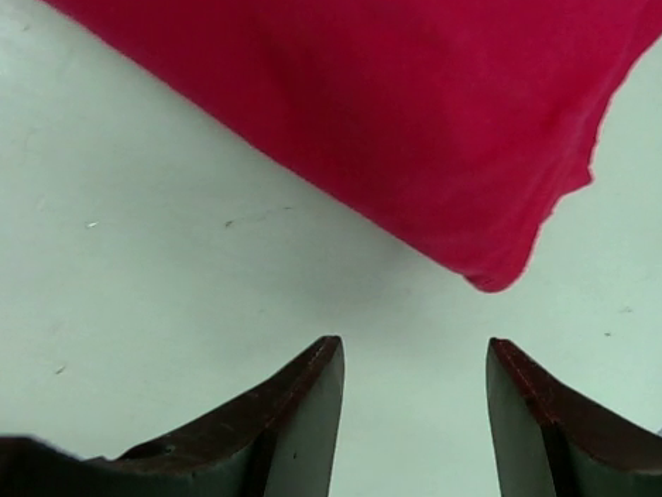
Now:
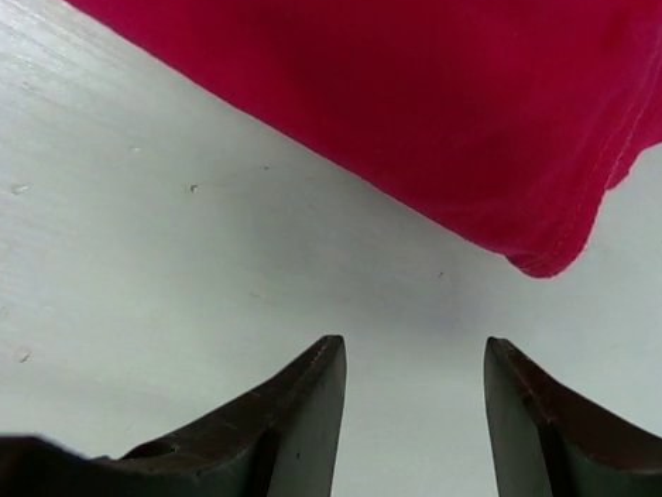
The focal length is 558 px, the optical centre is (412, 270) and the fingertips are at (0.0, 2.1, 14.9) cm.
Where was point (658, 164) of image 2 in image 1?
[570, 205]
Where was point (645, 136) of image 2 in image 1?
[564, 187]
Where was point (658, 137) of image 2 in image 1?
[572, 187]
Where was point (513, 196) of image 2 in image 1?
[477, 232]
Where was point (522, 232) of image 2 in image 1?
[482, 258]
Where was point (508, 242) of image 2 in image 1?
[471, 265]
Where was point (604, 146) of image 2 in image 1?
[542, 197]
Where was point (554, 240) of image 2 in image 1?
[504, 264]
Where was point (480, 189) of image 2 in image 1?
[454, 227]
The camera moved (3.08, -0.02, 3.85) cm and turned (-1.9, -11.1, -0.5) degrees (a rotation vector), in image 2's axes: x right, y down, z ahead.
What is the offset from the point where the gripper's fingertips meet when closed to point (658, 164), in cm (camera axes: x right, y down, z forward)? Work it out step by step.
Same point in image 1: (570, 205)
Lens distortion: small
Corrected for the turn = (570, 205) rotated by (1.9, 11.1, 0.5) degrees = (697, 182)
Parallax in x = 697 - 658 = 39 px
Pixels from centre = 697 - 412 = 285 px
Depth = (focal length · move right - pixels from centre · move ahead) / parallax = (558 · 3.08 - 285 · 3.85) / 39 = (1718.64 - 1097.25) / 39 = 621.39 / 39 = 15.9 cm
Right of the camera = (x - centre x) · depth / focal length = (658 - 412) · 15.9 / 558 = 7.0 cm
Down from the camera = (y - centre y) · depth / focal length = (164 - 270) · 15.9 / 558 = -3.0 cm
From the fingertips = (right, down, depth) - fingertips = (7.0, -3.0, 15.9) - (0.0, 2.1, 14.9) = (7.0, -5.1, 1.0) cm
Would the fingertips close on that exact spot? no
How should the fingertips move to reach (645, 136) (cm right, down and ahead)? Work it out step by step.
Same point in image 1: (564, 187)
Lens distortion: small
Corrected for the turn = (564, 187) rotated by (1.9, 11.1, 0.5) degrees = (690, 163)
Parallax in x = 690 - 645 = 45 px
Pixels from centre = 690 - 412 = 278 px
Depth = (focal length · move right - pixels from centre · move ahead) / parallax = (558 · 3.08 - 278 · 3.85) / 45 = (1718.64 - 1070.3) / 45 = 648.34 / 45 = 14.4 cm
Right of the camera = (x - centre x) · depth / focal length = (645 - 412) · 14.4 / 558 = 6.0 cm
Down from the camera = (y - centre y) · depth / focal length = (136 - 270) · 14.4 / 558 = -3.5 cm
From the fingertips = (right, down, depth) - fingertips = (6.0, -3.5, 14.4) - (0.0, 2.1, 14.9) = (6.0, -5.6, -0.5) cm
Would the fingertips close on that exact spot? no
